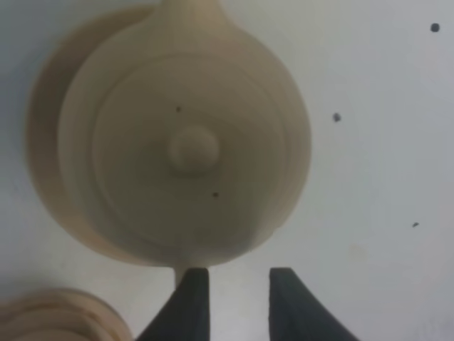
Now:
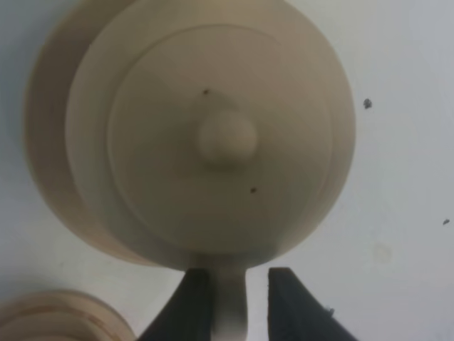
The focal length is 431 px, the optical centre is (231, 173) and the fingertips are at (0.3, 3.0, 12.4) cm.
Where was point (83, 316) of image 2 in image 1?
[82, 312]
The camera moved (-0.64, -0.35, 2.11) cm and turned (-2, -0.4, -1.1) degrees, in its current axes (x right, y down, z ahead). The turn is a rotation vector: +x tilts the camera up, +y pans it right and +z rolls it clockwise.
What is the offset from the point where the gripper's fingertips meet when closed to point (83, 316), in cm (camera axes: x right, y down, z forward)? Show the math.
Match in image 1: (82, 312)
Lens distortion: small
With the camera's turn undone = (82, 312) rotated by (2, 0.4, 1.1) degrees = (84, 292)
Shift in y = 292 - 316 = -24 px
Pixels from centre = 292 - 173 = 119 px
Depth = (focal length × move down - pixels from centre × move ahead) / shift = (431 × (-0.35) - 119 × 2.11) / (-24) = (-150.85 - 251.09) / (-24) = -401.94 / (-24) = 16.7 cm
Right of the camera = (x - centre x) × depth / focal length = (83 - 231) × 16.7 / 431 = -5.7 cm
Down from the camera = (y - centre y) × depth / focal length = (316 - 173) × 16.7 / 431 = 5.5 cm
From the fingertips = (right, down, depth) - fingertips = (-5.7, 5.5, 16.7) - (0.3, 3.0, 12.4) = (-6.0, 2.5, 4.3) cm
Would closing now pinch that exact spot? no
